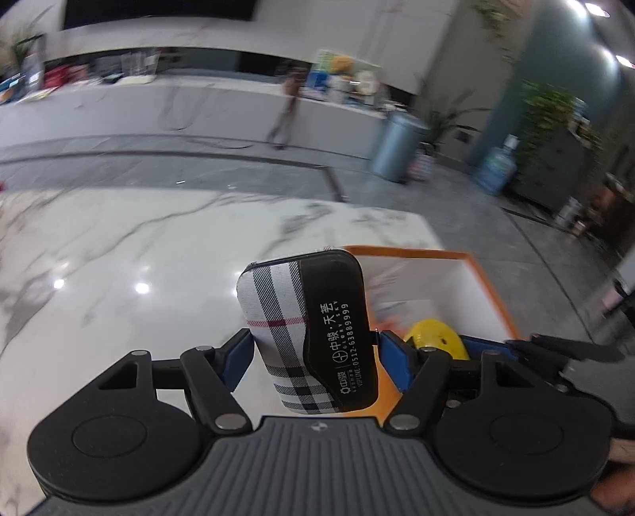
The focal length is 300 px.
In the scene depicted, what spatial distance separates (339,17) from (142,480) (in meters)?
1.95

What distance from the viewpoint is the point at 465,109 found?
1778 mm

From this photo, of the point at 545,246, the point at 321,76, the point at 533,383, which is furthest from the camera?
the point at 545,246

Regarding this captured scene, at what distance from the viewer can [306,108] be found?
4.905 ft

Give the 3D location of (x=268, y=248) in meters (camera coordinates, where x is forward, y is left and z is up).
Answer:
(0.454, 0.076, 0.026)

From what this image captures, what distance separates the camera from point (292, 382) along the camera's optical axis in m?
0.13

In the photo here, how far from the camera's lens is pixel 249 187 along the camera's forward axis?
1.27 m

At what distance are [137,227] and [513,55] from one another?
2.66 m

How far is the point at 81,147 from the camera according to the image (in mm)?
1135

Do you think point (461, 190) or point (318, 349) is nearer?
point (318, 349)

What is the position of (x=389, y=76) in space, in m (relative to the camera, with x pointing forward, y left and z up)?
(1.632, -0.471, 1.250)

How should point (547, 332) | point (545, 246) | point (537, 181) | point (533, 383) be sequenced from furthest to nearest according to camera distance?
point (537, 181) → point (545, 246) → point (547, 332) → point (533, 383)

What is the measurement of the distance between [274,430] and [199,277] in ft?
1.17

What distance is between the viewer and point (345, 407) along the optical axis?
0.441 feet

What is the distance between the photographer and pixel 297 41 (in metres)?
1.37

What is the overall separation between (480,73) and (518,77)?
0.41 metres

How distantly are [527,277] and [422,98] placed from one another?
55.17 inches

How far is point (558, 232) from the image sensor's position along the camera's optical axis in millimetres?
2441

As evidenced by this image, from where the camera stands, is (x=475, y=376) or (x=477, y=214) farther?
(x=477, y=214)

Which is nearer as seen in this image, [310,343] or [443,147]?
[310,343]

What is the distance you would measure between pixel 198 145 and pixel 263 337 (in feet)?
5.12

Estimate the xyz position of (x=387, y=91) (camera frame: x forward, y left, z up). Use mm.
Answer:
(1693, -461, 1161)

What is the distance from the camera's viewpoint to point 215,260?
1.338ft
